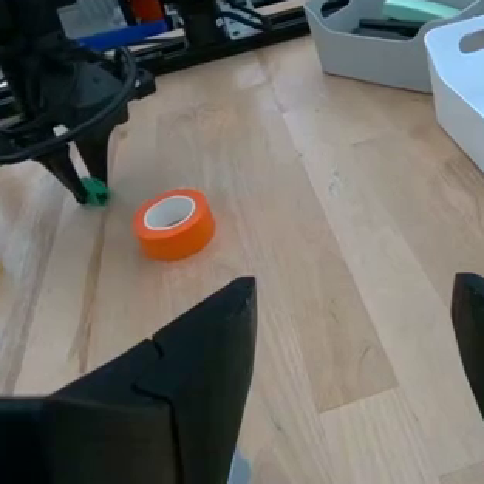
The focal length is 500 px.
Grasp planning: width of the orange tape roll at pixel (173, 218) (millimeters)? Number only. 58
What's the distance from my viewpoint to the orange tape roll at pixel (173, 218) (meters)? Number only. 0.408
